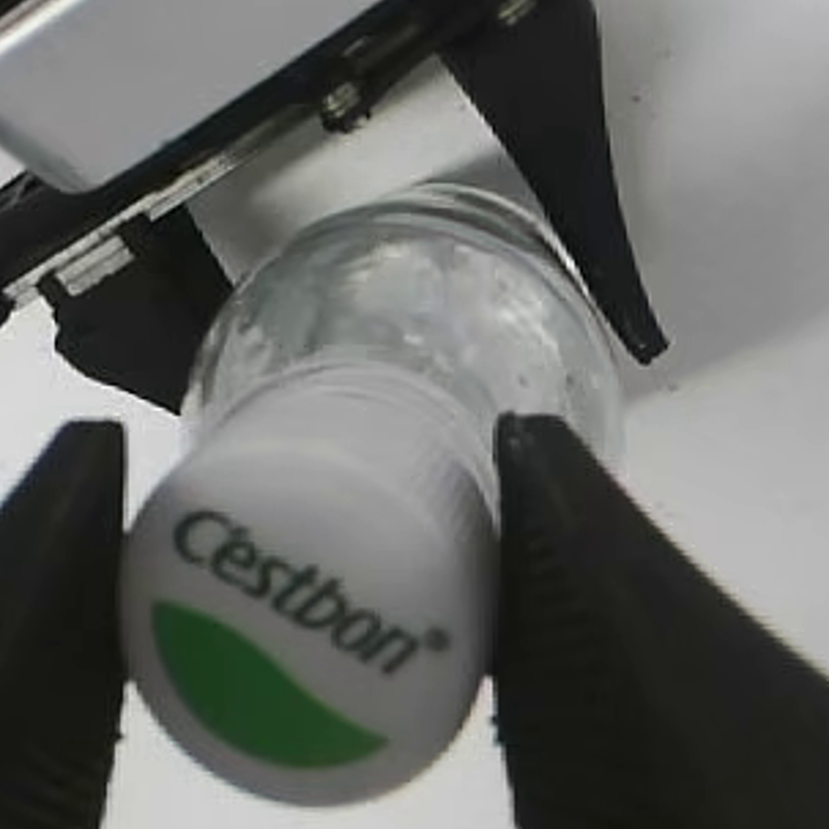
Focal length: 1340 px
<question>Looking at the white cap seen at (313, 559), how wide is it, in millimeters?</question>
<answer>29 millimeters</answer>
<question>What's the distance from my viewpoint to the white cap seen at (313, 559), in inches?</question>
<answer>4.0 inches</answer>
